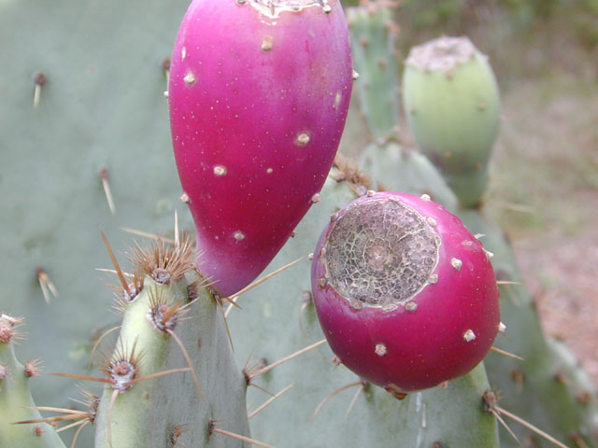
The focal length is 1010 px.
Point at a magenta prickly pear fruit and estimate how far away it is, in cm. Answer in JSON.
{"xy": [405, 291], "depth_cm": 22.2}
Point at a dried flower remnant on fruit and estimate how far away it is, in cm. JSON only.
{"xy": [380, 253], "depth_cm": 22.7}
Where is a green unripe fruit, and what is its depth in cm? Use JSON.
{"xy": [453, 112], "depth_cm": 40.1}
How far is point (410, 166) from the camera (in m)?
0.435
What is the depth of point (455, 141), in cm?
40.6
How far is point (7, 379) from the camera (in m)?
0.233
